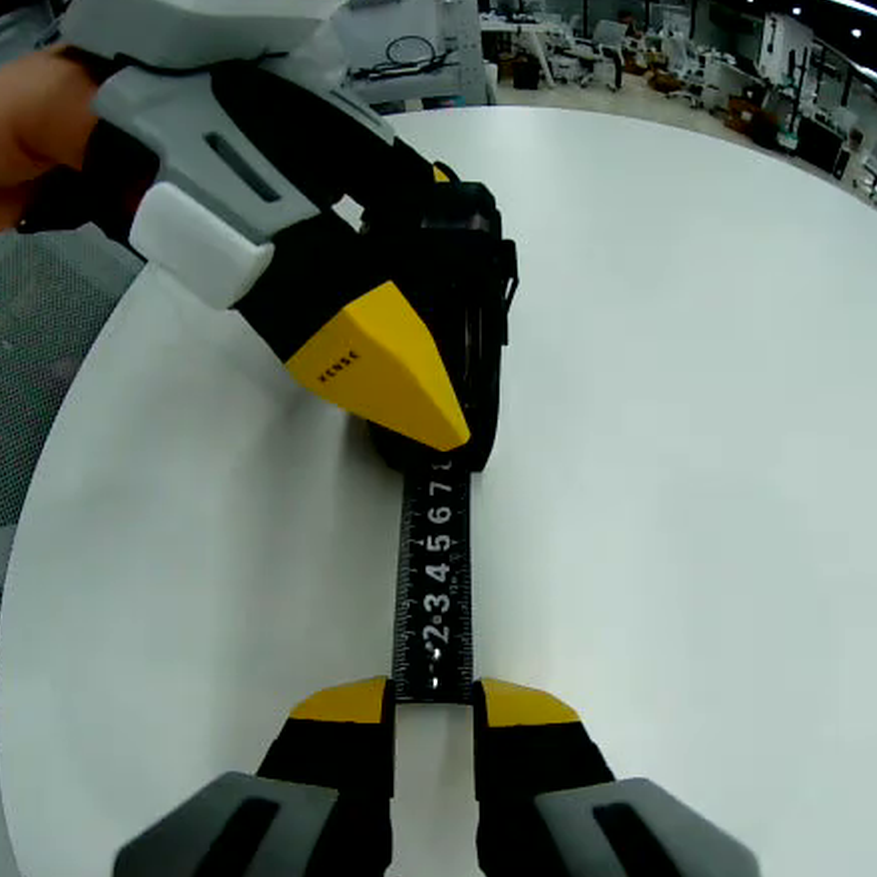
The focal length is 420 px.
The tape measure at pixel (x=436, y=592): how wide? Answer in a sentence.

A gripper closing on the tape measure at pixel (x=436, y=592) needs an opening of about 2.1 cm.

